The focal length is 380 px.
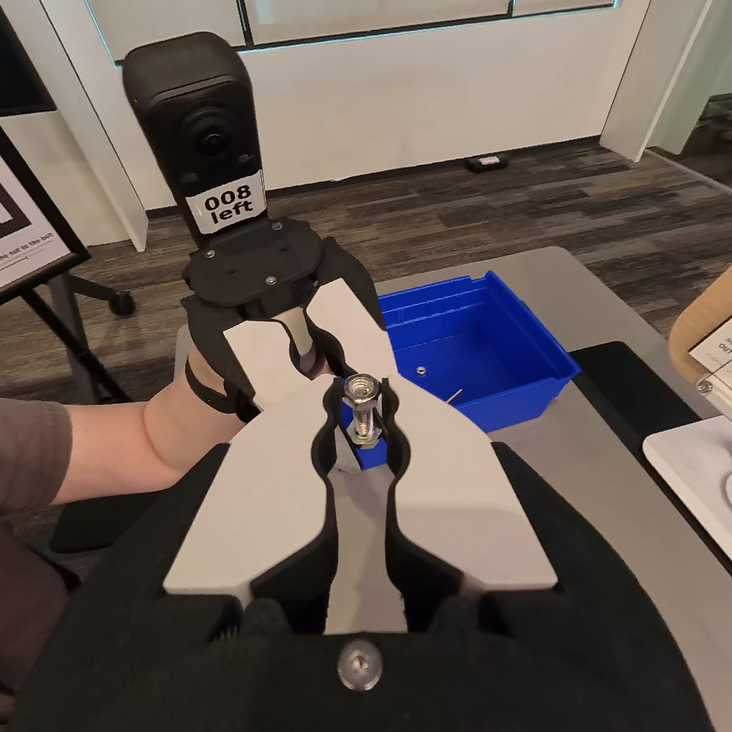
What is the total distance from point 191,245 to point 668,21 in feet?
10.441

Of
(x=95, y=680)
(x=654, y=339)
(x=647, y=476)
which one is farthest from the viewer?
(x=654, y=339)

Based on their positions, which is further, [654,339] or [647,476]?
[654,339]

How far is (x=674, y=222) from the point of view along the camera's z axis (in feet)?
7.420

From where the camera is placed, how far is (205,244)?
0.721ft

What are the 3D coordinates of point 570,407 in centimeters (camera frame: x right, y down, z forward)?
(28.1, 6.2, 52.0)

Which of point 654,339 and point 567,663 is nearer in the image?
point 567,663

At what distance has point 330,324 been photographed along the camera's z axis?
0.609 feet

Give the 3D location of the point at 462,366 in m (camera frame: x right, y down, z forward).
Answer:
(0.147, 0.006, 0.579)

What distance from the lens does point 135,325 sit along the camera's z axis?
187.1cm

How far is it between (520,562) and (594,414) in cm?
52.9

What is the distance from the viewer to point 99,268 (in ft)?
7.409

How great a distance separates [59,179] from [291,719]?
2.935 metres

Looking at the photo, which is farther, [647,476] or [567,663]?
[647,476]

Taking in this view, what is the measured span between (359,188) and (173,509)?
9.851 feet

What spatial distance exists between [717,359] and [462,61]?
288.4 centimetres

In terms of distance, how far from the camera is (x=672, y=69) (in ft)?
8.255

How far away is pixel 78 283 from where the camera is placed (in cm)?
160.3

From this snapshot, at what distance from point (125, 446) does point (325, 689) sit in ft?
1.406

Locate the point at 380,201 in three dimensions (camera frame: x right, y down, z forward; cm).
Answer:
(9.1, -106.5, 263.2)

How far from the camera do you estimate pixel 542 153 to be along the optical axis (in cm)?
305.1

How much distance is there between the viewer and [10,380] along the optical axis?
1664 mm

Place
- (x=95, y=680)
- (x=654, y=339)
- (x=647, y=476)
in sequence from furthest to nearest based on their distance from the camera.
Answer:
(x=654, y=339) > (x=647, y=476) > (x=95, y=680)
